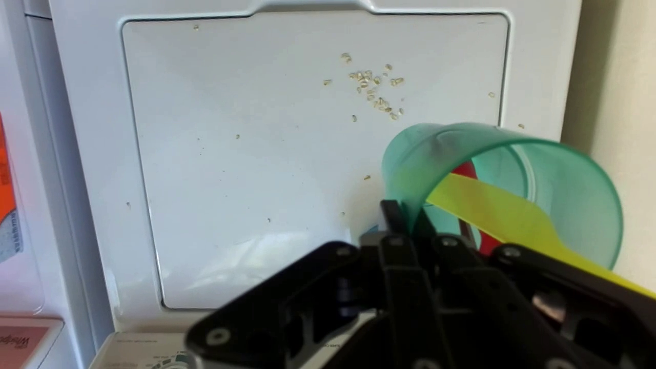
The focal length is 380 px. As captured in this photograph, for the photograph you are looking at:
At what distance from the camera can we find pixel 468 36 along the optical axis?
1.599 ft

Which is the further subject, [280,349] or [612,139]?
[612,139]

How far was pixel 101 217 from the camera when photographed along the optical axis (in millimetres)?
571

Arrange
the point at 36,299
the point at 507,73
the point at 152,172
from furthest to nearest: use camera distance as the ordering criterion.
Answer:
the point at 36,299 > the point at 152,172 > the point at 507,73

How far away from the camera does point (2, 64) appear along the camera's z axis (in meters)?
0.514

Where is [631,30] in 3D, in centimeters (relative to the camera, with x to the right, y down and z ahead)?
(38.3, -19.9, 48.1)

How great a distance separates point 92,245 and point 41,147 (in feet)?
0.583

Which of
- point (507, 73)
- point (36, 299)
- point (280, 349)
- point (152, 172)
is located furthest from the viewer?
point (36, 299)

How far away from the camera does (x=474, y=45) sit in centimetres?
49.0

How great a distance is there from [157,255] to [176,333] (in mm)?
141

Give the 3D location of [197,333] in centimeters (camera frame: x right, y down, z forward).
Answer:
(-3.0, 3.4, 8.5)

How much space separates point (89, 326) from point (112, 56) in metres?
0.465

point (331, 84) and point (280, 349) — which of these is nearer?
point (280, 349)

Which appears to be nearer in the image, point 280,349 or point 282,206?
point 280,349

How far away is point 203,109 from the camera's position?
520mm

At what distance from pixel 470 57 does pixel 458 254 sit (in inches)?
17.47

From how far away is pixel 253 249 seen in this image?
1.886 ft

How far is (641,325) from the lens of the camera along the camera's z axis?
0.295 ft

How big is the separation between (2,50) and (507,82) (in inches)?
26.79

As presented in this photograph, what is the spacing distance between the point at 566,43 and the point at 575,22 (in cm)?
2.6

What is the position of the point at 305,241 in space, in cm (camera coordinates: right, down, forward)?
(-3.8, 8.3, 56.7)

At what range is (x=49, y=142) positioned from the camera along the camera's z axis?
1.867ft

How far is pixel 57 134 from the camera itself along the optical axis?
1.904 ft
